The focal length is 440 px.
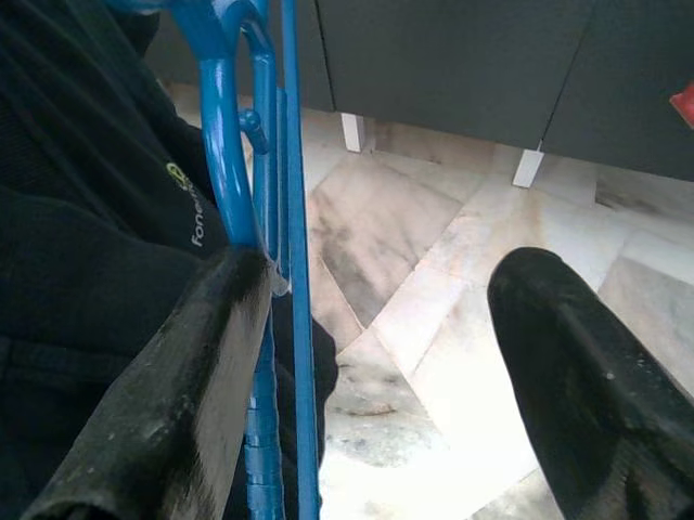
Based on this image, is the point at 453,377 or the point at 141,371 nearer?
the point at 141,371

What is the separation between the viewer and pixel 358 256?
35.25 inches

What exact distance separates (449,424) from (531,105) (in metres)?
0.520

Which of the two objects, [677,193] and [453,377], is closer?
[453,377]

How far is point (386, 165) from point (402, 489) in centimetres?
66.3

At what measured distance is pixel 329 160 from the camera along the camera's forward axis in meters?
1.024

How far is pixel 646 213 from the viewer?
2.854ft

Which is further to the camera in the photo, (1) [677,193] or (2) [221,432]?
(1) [677,193]

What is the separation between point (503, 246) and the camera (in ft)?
2.854

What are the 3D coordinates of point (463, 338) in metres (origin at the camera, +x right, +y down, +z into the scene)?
(0.210, 0.140, 0.789)

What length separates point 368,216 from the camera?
939 millimetres

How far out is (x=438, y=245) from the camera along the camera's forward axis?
2.912 feet

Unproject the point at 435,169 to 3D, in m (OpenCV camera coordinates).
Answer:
(0.197, -0.208, 0.978)

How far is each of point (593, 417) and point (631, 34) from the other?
59.3 cm

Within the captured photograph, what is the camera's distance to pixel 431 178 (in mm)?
968

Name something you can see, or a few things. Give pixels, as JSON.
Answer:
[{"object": "blue hanger", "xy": [232, 183]}]

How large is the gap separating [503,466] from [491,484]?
0.034 m

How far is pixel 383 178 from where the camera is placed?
982 mm
